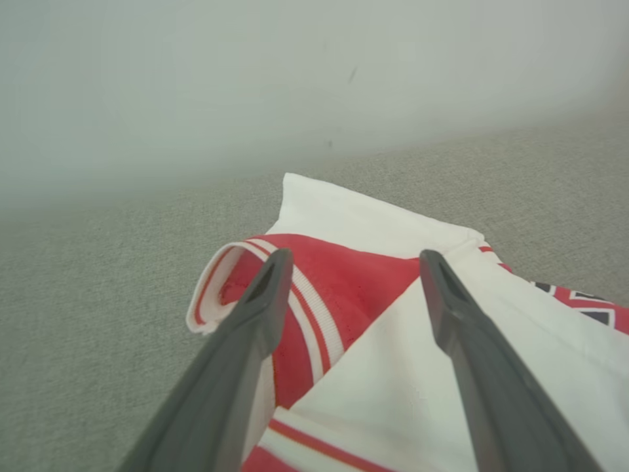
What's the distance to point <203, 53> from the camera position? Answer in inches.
Maybe 13.4 inches.
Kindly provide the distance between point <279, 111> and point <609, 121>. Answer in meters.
That's roughly 0.382 meters.
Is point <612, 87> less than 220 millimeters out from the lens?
No
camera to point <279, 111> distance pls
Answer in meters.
It's 0.404 meters away.
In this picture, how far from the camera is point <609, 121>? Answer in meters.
The depth is 0.322 meters.
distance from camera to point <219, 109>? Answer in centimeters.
That's 38.5 centimeters.
